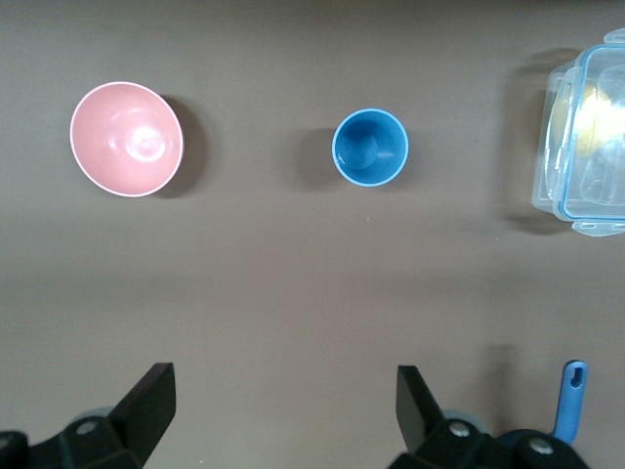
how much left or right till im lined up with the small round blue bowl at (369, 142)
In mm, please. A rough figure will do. 89 to the right
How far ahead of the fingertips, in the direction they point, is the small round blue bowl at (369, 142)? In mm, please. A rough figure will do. 371
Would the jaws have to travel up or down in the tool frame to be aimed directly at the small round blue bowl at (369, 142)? up
